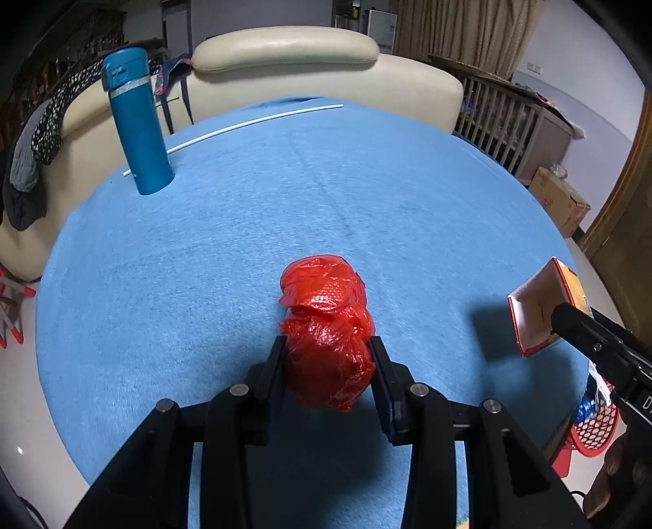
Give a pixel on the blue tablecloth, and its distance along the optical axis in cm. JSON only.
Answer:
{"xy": [245, 228], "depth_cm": 24.2}

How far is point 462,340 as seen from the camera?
0.176 metres

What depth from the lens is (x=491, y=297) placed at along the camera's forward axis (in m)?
0.203

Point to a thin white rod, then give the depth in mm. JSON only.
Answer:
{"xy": [245, 124], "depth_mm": 447}

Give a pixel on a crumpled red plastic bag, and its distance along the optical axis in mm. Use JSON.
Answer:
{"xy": [328, 334], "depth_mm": 101}

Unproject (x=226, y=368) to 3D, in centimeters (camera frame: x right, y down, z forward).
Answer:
(-6.8, 6.1, 15.6)

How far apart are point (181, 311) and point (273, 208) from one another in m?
0.145

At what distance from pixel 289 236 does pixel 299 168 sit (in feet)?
0.460

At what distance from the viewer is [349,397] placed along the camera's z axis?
0.314ft

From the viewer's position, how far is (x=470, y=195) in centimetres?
31.4

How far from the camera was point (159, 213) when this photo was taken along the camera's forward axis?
0.848 ft

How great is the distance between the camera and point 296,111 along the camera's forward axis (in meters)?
0.506

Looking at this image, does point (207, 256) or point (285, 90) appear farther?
point (285, 90)

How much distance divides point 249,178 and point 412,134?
0.371 metres

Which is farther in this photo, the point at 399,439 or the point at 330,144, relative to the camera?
the point at 330,144

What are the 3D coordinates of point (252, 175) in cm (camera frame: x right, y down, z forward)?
(-9.7, -14.1, 30.9)

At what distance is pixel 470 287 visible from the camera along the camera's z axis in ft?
0.684

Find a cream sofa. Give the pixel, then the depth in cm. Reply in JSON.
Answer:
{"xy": [310, 69], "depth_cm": 51.2}

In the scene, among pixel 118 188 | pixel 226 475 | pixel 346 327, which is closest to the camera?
pixel 226 475

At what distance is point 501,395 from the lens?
0.146 metres

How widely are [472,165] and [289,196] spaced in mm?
368

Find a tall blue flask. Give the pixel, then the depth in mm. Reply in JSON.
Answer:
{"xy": [139, 122], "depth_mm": 208}
